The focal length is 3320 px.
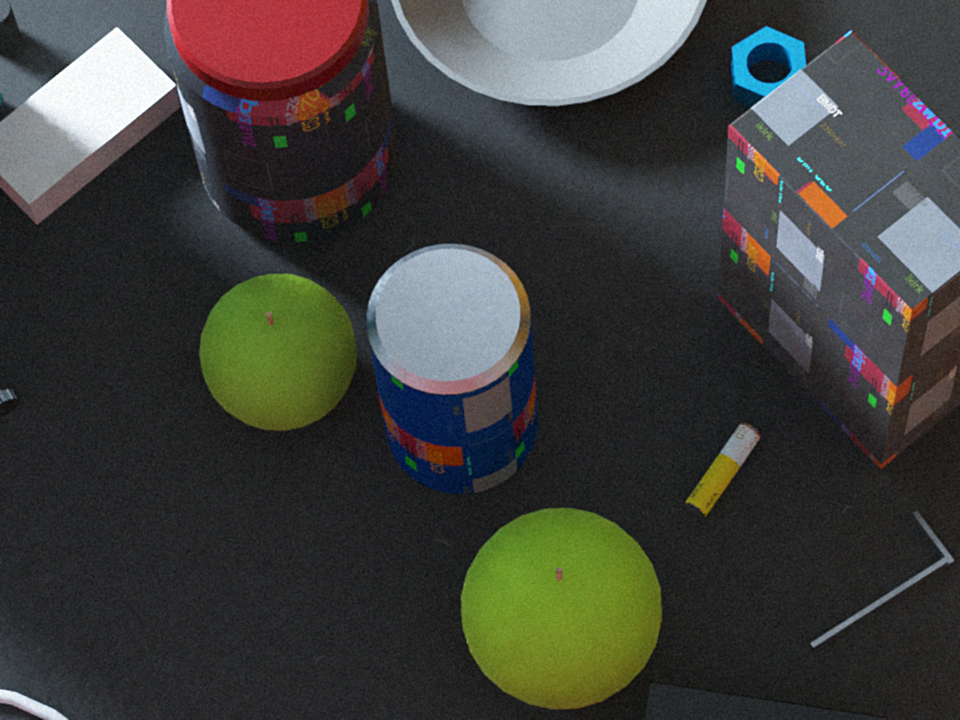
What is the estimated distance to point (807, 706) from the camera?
134.4cm

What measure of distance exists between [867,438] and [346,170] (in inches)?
9.87

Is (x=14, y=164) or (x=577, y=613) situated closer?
(x=577, y=613)

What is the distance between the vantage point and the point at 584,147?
1491 millimetres

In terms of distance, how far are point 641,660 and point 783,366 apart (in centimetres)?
16.6

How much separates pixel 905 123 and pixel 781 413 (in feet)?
0.60

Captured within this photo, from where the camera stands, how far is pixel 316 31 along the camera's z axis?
135.1 cm

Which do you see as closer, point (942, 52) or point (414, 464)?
point (414, 464)

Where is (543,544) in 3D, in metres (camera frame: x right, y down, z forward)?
(0.026, 0.075, 1.340)

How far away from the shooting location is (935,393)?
1.39 meters

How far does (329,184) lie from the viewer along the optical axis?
1.43 metres

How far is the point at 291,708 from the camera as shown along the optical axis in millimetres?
1394

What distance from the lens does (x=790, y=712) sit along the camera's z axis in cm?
134.3

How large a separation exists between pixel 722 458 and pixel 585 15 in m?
0.23

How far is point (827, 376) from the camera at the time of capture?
55.22 inches

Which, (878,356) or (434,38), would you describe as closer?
(878,356)

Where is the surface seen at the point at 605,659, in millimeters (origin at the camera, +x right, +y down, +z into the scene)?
(50, 120, 1334)
